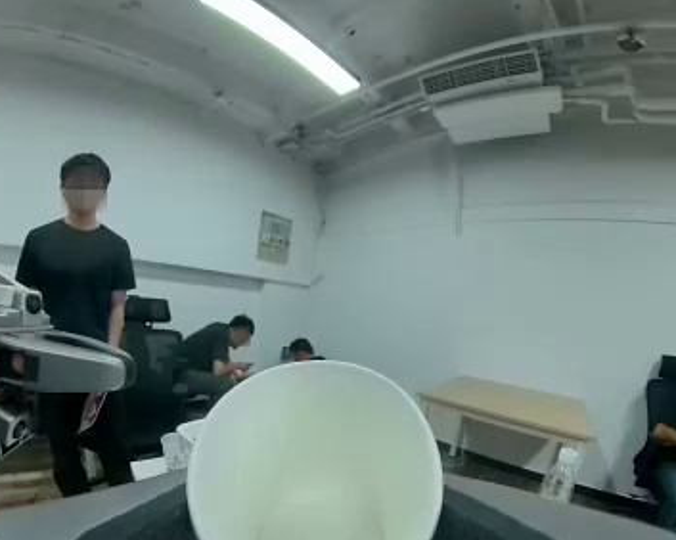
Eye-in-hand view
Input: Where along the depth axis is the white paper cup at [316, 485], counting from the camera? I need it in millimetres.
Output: roughly 73 mm
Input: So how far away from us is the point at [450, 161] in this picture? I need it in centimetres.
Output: roughly 297.8 cm
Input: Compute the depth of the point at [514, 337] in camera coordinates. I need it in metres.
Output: roughly 2.274 m
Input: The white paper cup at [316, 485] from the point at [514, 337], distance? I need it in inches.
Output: roughly 107.4 in
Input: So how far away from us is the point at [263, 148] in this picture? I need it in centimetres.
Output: roughly 340.5 cm
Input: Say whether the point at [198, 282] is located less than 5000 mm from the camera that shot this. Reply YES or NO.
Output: YES
